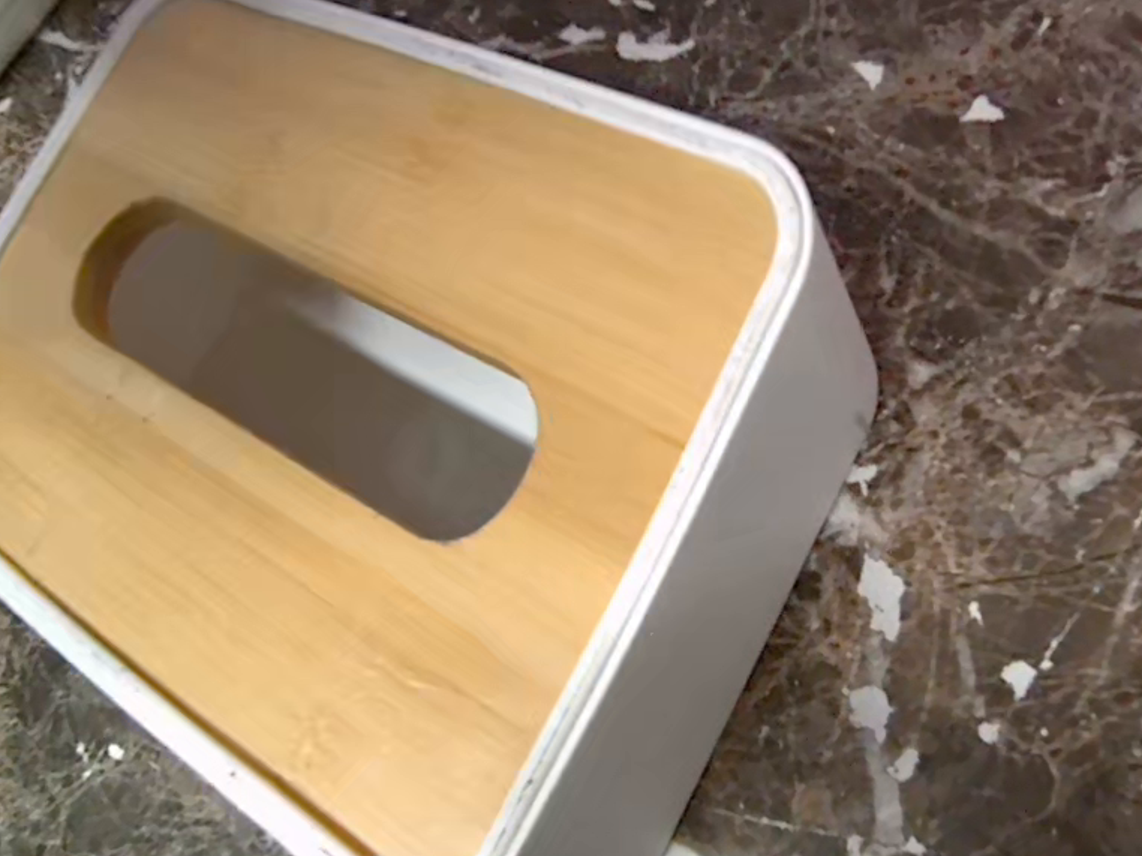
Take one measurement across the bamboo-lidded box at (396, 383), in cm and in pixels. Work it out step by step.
Physical span ≈ 12.3 cm
Edges: (204, 776), (548, 73)
Span in the image = √((548 - 204)² + (776 - 73)²) = 783 px
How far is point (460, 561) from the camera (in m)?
0.16
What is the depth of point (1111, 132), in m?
0.20
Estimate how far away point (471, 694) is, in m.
0.15
